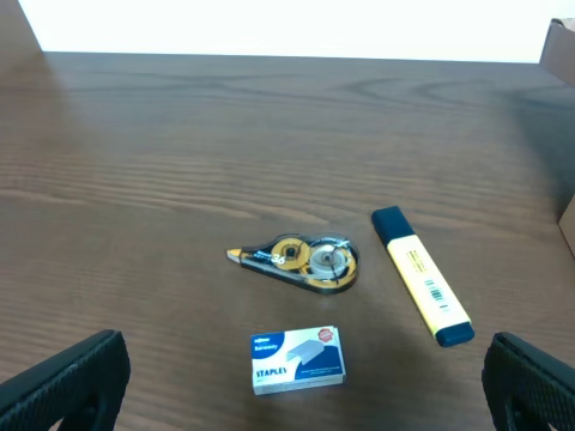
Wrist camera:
1. Depth reading at pixel (476, 71)?
[A] 20.4 in
[B] 39.9 in
[A] 20.4 in
2. How far off is pixel (67, 59) from whoever took this picture?
[A] 24.4 in
[B] 15.0 in
[A] 24.4 in
3. Does the camera see pixel (409, 29) at a greater distance than pixel (117, 301)?
[A] Yes
[B] No
[A] Yes
4. Quick one: depth of pixel (290, 42)?
[A] 40.6 in
[B] 12.5 in
[C] 22.5 in
[D] 6.9 in
[C] 22.5 in
5. does pixel (165, 407) exceed 14 in in distance from the camera
[A] Yes
[B] No
[B] No
6. Next, the distance between pixel (68, 394) and pixel (67, 59).
[A] 6.4 in
[B] 3.1 in
[C] 13.1 in
[D] 26.9 in
[D] 26.9 in
7. depth of pixel (68, 394)
[A] 1.4 in
[B] 3.0 in
[C] 0.7 in
[D] 0.3 in
[B] 3.0 in
